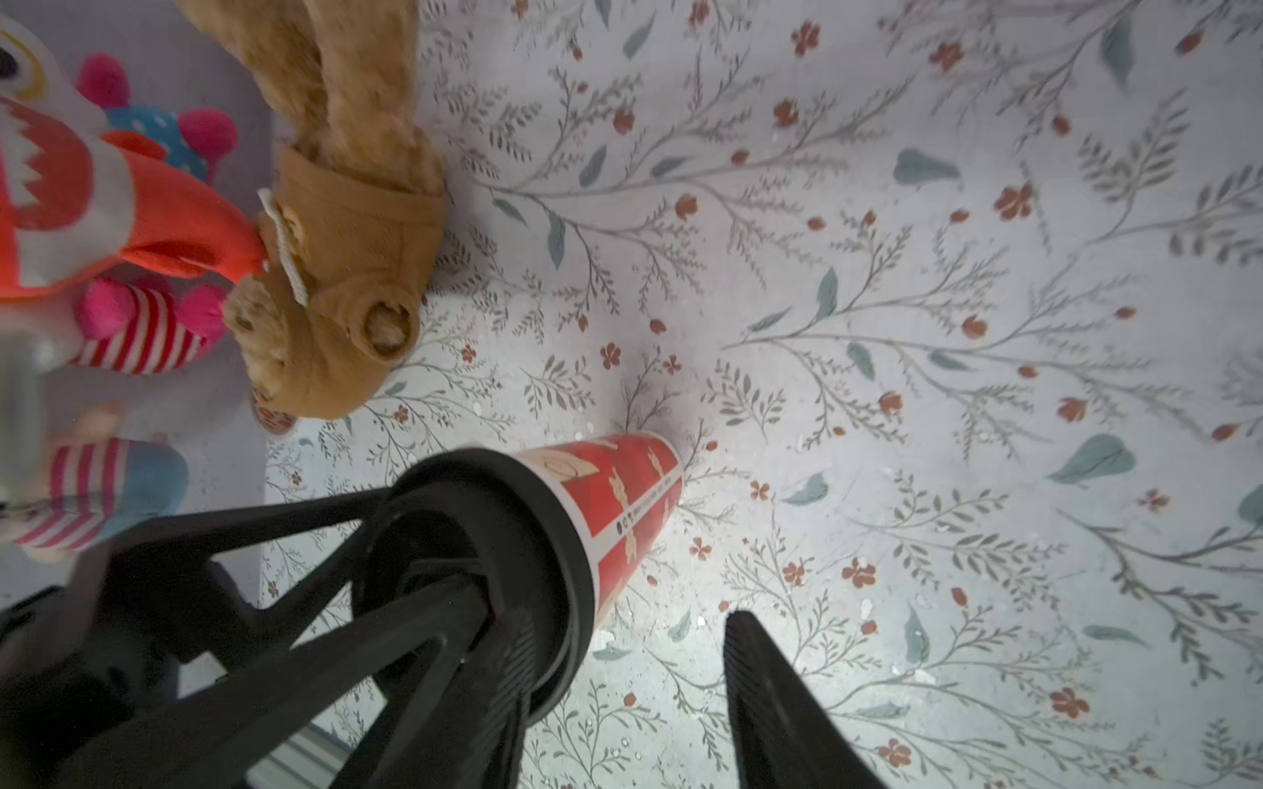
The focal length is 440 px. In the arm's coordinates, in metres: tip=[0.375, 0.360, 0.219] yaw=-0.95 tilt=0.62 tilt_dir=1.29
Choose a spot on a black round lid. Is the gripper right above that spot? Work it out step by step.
Black round lid: pixel (539, 519)
Spot straight below the gripper: (758, 478)
Gap right in the image ≈ -0.041 m
Gap up in the image ≈ 0.012 m, ignoring height (the point only appears below the landing spot because of the viewpoint)
Image right, in the arm's axes = (cos(yaw), sin(yaw)) = (cos(-0.95), sin(-0.95)) = (0.582, -0.813)
Image up, in the arm's axes = (-sin(yaw), cos(yaw)) = (0.813, 0.582)
Move = gap right × image right + gap up × image up = -0.041 × (0.582, -0.813) + 0.012 × (0.813, 0.582) = (-0.014, 0.040) m
Target = tip + move = (0.375, 0.360) + (-0.014, 0.040) = (0.361, 0.400) m
Distance to move = √((-0.014)² + 0.040²) = 0.042 m
Lined up (within 0.02 m)? 0.042 ≥ 0.02, so no
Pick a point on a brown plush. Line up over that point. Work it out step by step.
Brown plush: pixel (343, 273)
Spot straight below the gripper: (758, 478)
Gap right in the image ≈ -0.267 m
Gap up in the image ≈ 0.125 m
Image right, in the arm's axes = (cos(yaw), sin(yaw)) = (cos(-0.95), sin(-0.95)) = (0.582, -0.813)
Image up, in the arm's axes = (-sin(yaw), cos(yaw)) = (0.813, 0.582)
Move = gap right × image right + gap up × image up = -0.267 × (0.582, -0.813) + 0.125 × (0.813, 0.582) = (-0.054, 0.290) m
Target = tip + move = (0.375, 0.360) + (-0.054, 0.290) = (0.321, 0.650) m
Distance to move = √((-0.054)² + 0.290²) = 0.295 m
Lined up already (within 0.02 m)? 0.295 ≥ 0.02, so no
